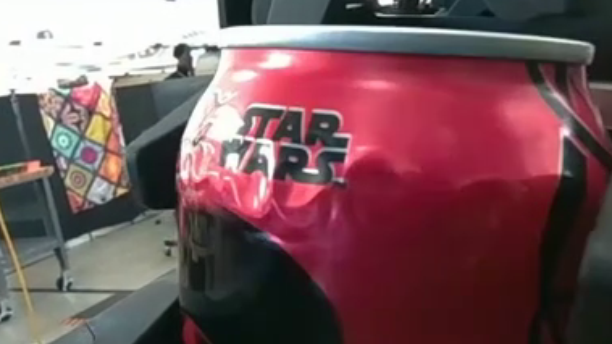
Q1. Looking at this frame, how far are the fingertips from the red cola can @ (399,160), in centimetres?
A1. Around 5.4 centimetres to the red cola can @ (399,160).

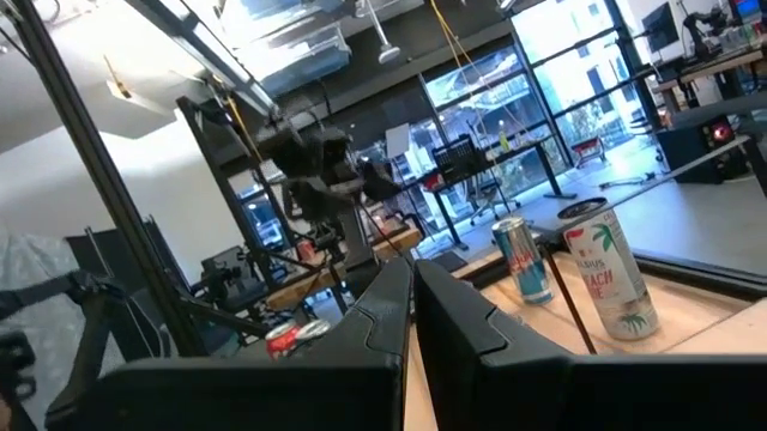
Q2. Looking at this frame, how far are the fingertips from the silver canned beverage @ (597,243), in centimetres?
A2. Around 37.6 centimetres to the silver canned beverage @ (597,243).

